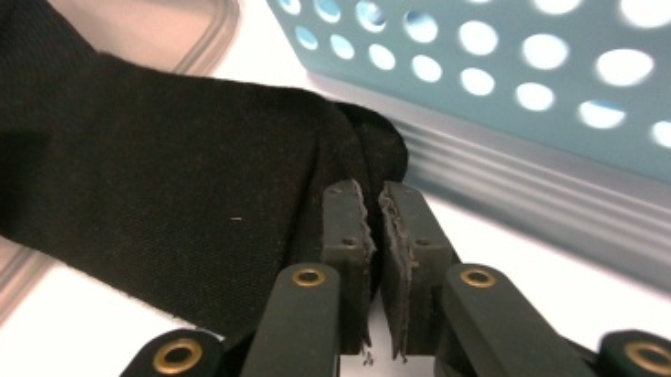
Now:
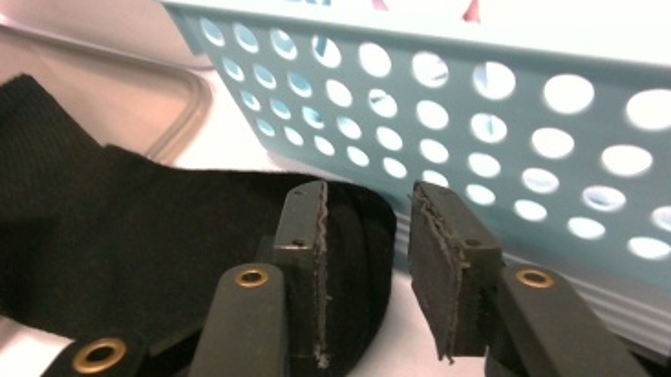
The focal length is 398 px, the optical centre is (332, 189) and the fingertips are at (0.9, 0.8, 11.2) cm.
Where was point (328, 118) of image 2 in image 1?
[390, 14]
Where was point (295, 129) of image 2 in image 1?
[344, 35]
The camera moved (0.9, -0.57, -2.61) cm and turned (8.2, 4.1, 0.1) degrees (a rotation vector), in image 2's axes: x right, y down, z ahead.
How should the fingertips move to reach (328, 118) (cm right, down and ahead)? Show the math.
Same point in image 1: (390, 14)
Lens distortion: small
Corrected for the turn = (390, 14) rotated by (-8.2, -4.1, -0.1) degrees = (359, 79)
Disparity in y = 79 - 118 = -39 px
Pixels from centre = 79 - 189 = -110 px
Depth = (focal length · move down - pixels from centre · move ahead) / disparity = (398 · (-0.57) - (-110) · (-2.61)) / (-39) = (-226.86 - 287.1) / (-39) = -513.96 / (-39) = 13.2 cm
Right of the camera = (x - centre x) · depth / focal length = (328 - 332) · 13.2 / 398 = -0.1 cm
Down from the camera = (y - centre y) · depth / focal length = (118 - 189) · 13.2 / 398 = -2.4 cm
From the fingertips = (right, down, depth) - fingertips = (-0.1, -2.4, 13.2) - (0.9, 0.8, 11.2) = (-1.0, -3.2, 2.0) cm
Would closing now pinch that exact spot? no
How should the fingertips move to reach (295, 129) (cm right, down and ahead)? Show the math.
Same point in image 1: (344, 35)
Lens distortion: small
Corrected for the turn = (344, 35) rotated by (-8.2, -4.1, -0.1) degrees = (315, 97)
Disparity in y = 97 - 129 = -32 px
Pixels from centre = 97 - 189 = -92 px
Depth = (focal length · move down - pixels from centre · move ahead) / disparity = (398 · (-0.57) - (-92) · (-2.61)) / (-32) = (-226.86 - 240.12) / (-32) = -466.98 / (-32) = 14.6 cm
Right of the camera = (x - centre x) · depth / focal length = (295 - 332) · 14.6 / 398 = -1.4 cm
Down from the camera = (y - centre y) · depth / focal length = (129 - 189) · 14.6 / 398 = -2.2 cm
From the fingertips = (right, down, depth) - fingertips = (-1.4, -2.2, 14.6) - (0.9, 0.8, 11.2) = (-2.3, -3.0, 3.4) cm
Would closing now pinch that exact spot? no
